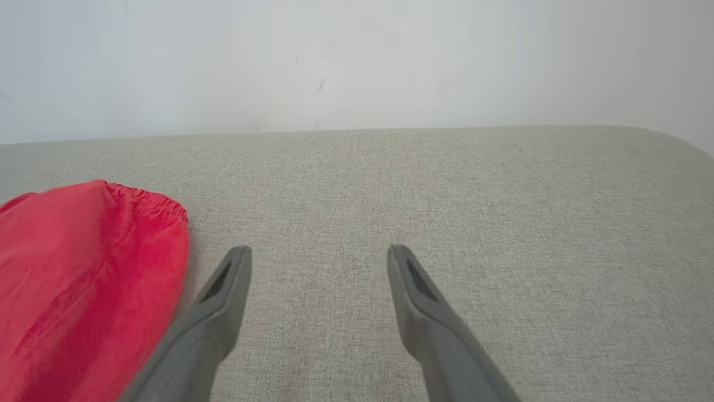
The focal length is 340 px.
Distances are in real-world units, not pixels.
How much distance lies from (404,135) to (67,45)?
523 mm

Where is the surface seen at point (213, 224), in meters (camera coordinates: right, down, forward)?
(-0.110, 0.018, 0.253)

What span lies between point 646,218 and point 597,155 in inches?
3.77

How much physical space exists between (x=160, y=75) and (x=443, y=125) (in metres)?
0.444

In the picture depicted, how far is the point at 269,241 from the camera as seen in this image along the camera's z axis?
23.9 cm

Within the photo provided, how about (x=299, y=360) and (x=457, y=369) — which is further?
(x=299, y=360)

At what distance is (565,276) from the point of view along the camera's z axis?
0.724 ft

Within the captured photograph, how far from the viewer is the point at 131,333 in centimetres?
15.5

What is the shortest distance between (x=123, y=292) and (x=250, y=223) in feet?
0.333

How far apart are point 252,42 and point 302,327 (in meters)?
0.427

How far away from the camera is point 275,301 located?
201 mm

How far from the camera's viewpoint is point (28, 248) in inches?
5.95

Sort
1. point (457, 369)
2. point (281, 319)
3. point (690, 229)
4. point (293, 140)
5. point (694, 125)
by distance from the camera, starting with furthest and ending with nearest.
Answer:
1. point (694, 125)
2. point (293, 140)
3. point (690, 229)
4. point (281, 319)
5. point (457, 369)

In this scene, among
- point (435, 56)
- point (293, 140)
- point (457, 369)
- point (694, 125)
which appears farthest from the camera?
point (694, 125)

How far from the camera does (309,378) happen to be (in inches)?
6.68

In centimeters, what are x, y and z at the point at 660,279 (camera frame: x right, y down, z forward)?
(19.1, 4.9, 22.1)

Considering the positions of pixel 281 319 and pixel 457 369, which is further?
pixel 281 319

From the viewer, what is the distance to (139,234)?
195 mm

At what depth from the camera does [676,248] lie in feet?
0.794

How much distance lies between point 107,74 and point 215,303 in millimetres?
602

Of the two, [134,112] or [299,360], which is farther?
[134,112]

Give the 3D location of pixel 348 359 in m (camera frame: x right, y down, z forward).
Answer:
(-0.005, 0.084, 0.177)

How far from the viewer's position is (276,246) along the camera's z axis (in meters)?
0.235
